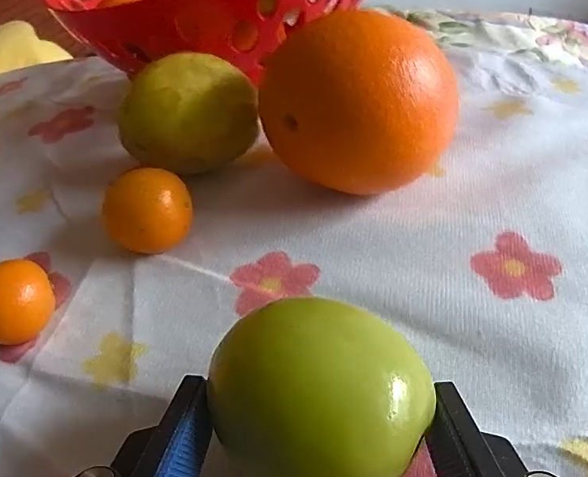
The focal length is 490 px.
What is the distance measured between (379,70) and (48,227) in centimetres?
17.6

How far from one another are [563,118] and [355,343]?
23.5 cm

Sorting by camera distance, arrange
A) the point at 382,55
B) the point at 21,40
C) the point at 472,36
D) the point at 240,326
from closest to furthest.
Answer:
the point at 240,326 → the point at 382,55 → the point at 21,40 → the point at 472,36

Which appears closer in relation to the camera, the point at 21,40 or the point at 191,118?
the point at 191,118

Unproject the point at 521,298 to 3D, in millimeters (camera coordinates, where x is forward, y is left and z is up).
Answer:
(160, -82, -21)

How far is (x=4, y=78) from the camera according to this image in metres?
0.455

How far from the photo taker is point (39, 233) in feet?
0.735

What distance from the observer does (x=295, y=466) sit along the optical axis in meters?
0.089

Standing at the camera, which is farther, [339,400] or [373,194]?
[373,194]

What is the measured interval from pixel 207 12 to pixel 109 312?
148mm

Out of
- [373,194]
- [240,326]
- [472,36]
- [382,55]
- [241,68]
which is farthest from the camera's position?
[472,36]

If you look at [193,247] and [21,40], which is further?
[21,40]

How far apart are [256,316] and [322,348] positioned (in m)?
0.020

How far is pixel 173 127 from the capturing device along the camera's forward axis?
206 mm

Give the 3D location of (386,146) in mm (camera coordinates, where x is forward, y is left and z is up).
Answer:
(173, -34, 34)

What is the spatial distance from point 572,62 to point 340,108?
1.092m

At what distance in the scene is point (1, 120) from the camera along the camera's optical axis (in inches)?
13.93

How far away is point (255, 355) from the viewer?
100mm

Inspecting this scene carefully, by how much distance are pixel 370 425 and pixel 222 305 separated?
0.315ft

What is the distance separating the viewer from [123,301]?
18.2 centimetres

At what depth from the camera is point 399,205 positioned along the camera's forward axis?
0.207m

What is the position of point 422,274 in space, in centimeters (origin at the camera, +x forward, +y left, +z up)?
(17.5, -4.8, -1.3)

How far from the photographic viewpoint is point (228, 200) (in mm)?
223
